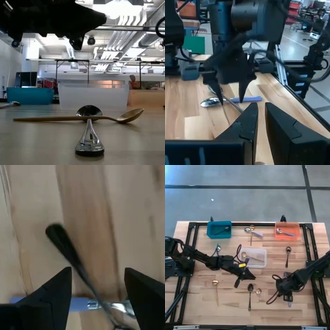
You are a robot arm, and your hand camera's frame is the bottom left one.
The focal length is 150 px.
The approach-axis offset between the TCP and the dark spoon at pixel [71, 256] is 3.0 centimetres.
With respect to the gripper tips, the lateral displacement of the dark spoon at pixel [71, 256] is 2.6 centimetres to the left.
